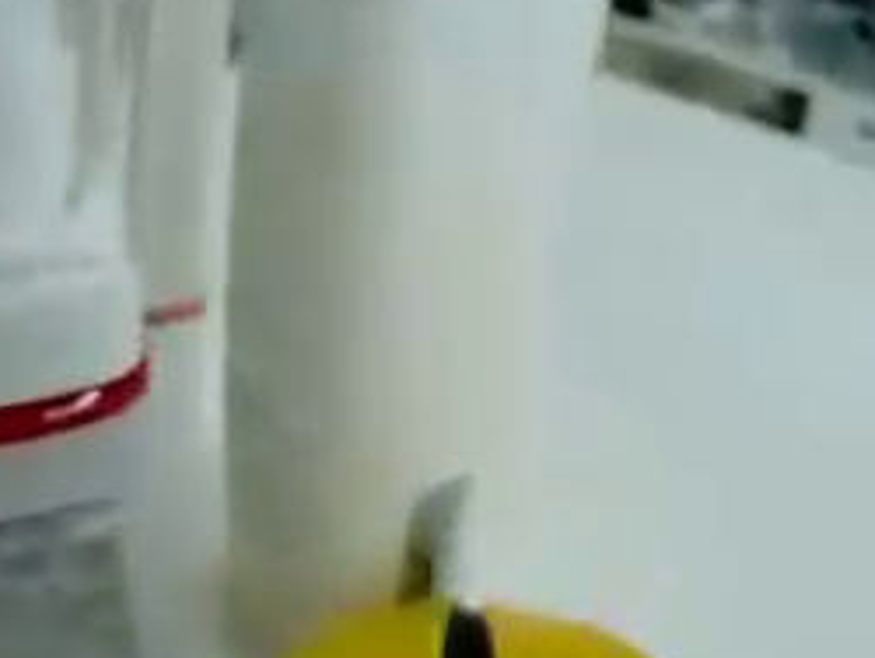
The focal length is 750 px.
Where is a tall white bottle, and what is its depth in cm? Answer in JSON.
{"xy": [421, 22], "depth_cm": 8.1}
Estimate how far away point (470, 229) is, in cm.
9.0
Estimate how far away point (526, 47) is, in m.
0.09
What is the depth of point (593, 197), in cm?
42.1
